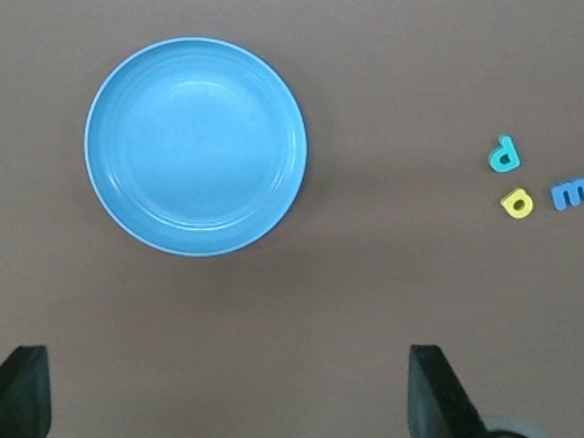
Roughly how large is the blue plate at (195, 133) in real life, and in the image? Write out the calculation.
Physical span: about 19.7 cm
Edge pixels: (85, 147), (306, 147)
Apparent span = 306 - 85 = 221 px
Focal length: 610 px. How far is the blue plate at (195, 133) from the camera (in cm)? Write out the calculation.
Distance from the camera = focal length * physical span / apparent span = 610 * 19.7 / 221 = 54.4 cm
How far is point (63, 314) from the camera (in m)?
0.592
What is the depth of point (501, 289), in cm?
58.3
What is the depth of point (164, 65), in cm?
54.6
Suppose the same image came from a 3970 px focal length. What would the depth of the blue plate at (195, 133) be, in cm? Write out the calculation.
Distance from the camera = focal length * physical span / apparent span = 3970 * 19.7 / 221 = 353.9 cm
